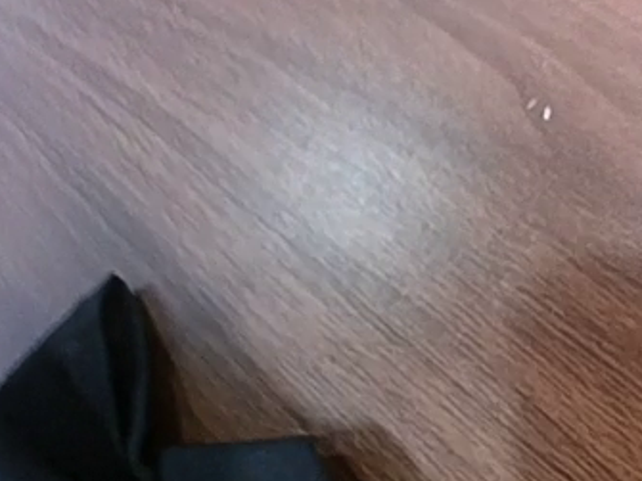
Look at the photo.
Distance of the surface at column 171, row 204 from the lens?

about 181 mm

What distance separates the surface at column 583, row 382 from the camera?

about 118 mm

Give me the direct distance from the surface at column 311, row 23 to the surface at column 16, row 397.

about 140 mm

